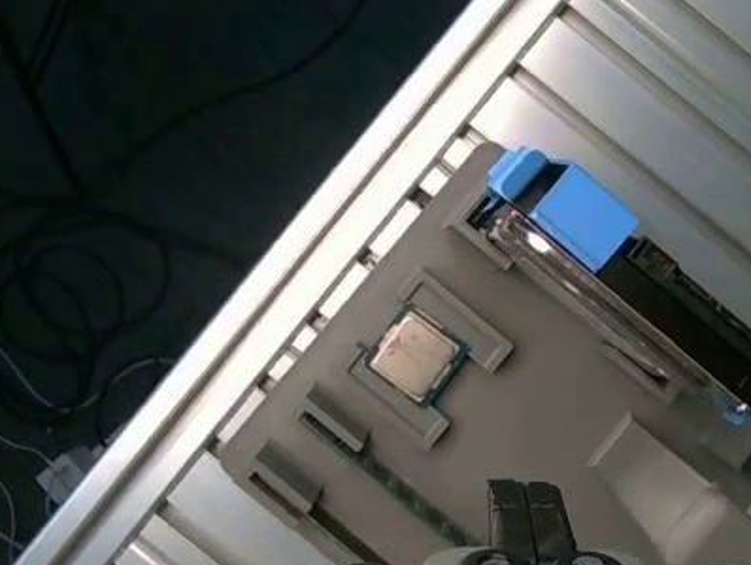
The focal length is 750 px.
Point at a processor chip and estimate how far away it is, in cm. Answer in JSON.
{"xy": [417, 356], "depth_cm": 35.1}
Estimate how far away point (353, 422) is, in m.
0.354
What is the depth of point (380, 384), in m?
0.353
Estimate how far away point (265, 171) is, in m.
1.177
